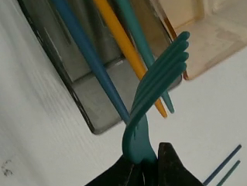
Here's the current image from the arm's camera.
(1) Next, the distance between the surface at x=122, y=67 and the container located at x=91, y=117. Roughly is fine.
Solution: about 80 millimetres
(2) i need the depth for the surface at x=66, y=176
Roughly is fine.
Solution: about 301 millimetres
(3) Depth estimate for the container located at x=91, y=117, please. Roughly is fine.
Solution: about 211 millimetres
